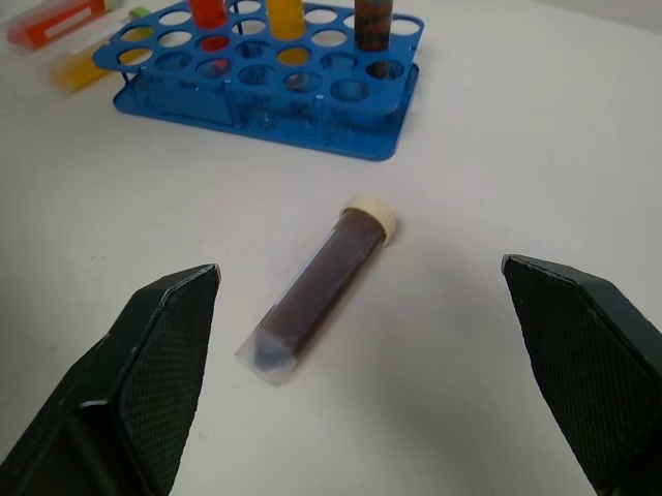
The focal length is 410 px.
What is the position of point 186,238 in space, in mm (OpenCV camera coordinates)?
(-88, -6, 260)

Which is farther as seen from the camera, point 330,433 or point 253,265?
point 253,265

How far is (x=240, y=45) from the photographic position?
0.316 m

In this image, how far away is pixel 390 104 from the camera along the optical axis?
262 mm

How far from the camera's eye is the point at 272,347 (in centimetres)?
19.1

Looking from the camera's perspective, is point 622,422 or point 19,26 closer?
point 622,422

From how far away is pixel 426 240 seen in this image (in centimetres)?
24.8

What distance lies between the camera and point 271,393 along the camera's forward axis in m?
0.201

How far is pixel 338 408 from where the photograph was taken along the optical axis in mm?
194

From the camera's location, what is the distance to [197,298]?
3.35 inches

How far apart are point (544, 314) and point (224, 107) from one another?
0.275 metres

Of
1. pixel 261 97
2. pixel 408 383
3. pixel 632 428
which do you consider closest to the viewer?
pixel 632 428

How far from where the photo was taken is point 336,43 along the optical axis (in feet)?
1.039

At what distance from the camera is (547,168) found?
280 millimetres

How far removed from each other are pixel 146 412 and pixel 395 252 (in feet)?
0.644

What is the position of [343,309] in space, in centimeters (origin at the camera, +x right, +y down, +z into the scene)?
(1.0, 3.4, 22.5)

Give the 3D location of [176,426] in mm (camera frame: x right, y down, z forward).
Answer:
(-26, 32, 72)

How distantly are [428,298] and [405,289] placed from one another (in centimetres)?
1.3

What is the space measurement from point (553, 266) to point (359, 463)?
0.134 m

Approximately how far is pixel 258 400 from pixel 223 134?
20.7 centimetres

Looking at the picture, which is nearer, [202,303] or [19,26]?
[202,303]

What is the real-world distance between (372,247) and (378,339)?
50mm

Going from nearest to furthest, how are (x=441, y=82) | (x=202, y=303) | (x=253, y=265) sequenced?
1. (x=202, y=303)
2. (x=253, y=265)
3. (x=441, y=82)
